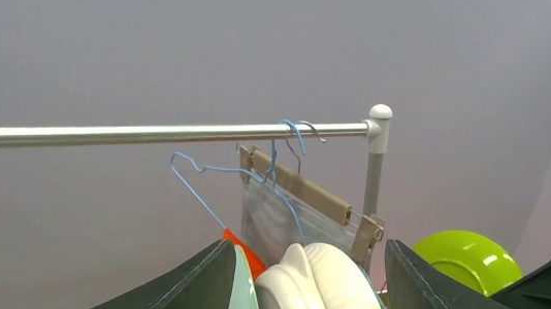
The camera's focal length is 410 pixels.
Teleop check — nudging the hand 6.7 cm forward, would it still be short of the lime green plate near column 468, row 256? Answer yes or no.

Yes.

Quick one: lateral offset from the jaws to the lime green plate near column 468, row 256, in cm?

14.3 cm to the right.

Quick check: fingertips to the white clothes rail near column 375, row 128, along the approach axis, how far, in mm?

Approximately 336 mm.

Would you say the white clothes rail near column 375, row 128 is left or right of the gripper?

Right.

